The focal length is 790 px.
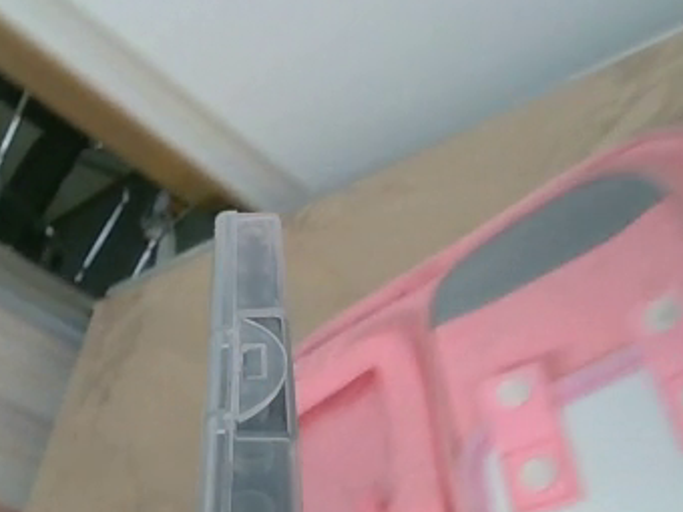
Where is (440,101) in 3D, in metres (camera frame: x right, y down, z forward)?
(0.075, -0.118, 0.640)

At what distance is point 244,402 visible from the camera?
0.09m

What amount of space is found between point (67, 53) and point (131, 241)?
8.567 feet

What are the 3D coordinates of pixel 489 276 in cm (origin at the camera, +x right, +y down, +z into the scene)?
(6.4, 0.9, 35.6)

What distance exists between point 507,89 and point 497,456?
0.39 meters

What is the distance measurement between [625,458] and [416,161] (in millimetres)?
353

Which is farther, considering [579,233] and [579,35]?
[579,35]

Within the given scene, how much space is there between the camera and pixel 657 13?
1.789ft

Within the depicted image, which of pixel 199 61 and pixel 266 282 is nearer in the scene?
pixel 266 282

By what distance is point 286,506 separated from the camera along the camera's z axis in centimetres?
7.6

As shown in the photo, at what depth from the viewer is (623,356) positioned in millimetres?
283

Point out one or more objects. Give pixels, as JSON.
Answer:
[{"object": "thin clear case", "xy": [252, 442]}]

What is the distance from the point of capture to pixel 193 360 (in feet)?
2.15

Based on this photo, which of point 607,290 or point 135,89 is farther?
point 135,89

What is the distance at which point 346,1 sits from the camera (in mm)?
576

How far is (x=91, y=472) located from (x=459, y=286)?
1.485 ft

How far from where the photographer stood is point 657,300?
285mm

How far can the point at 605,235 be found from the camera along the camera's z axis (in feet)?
1.07
